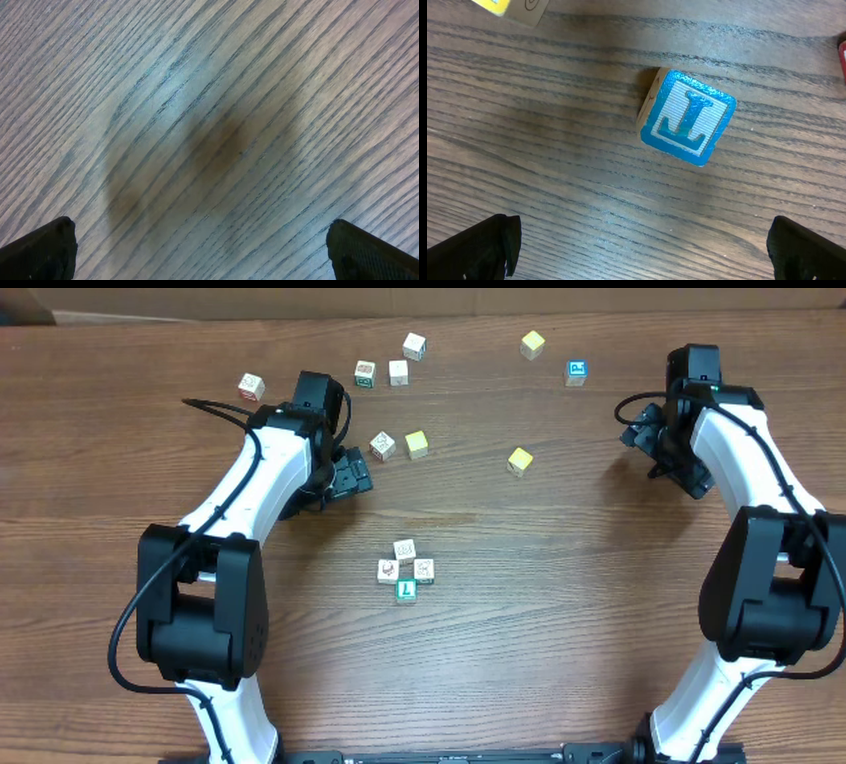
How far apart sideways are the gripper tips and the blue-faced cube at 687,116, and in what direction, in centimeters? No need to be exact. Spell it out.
two centimetres right
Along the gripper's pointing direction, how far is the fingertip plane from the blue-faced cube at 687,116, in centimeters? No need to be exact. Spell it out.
two centimetres
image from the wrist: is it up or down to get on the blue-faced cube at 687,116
up
